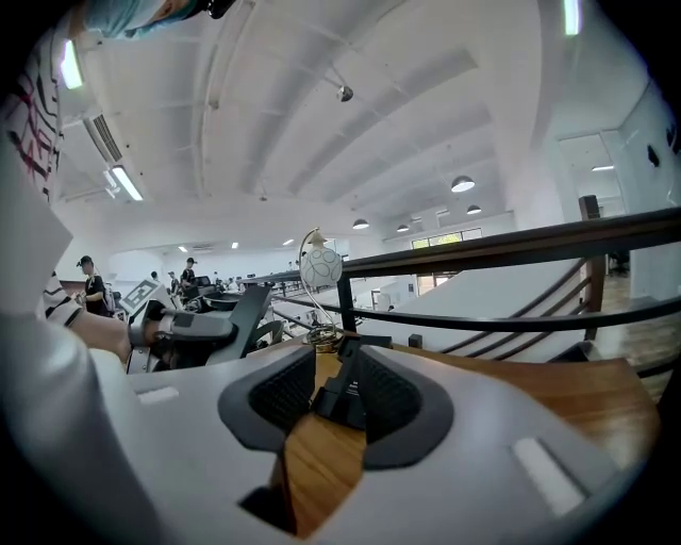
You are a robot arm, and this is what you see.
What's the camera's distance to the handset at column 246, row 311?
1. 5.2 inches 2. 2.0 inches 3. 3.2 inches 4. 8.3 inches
4.

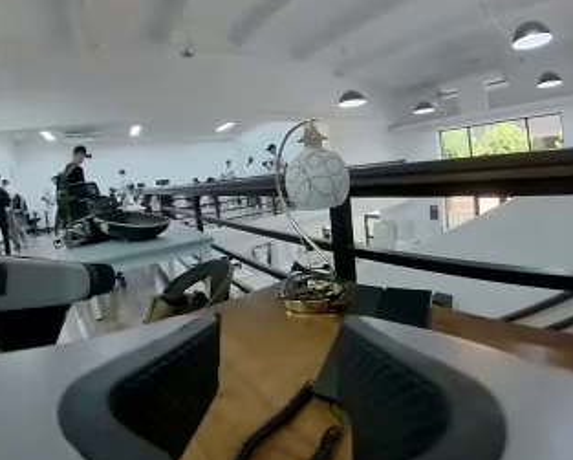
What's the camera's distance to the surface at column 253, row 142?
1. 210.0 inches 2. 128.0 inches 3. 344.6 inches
1.

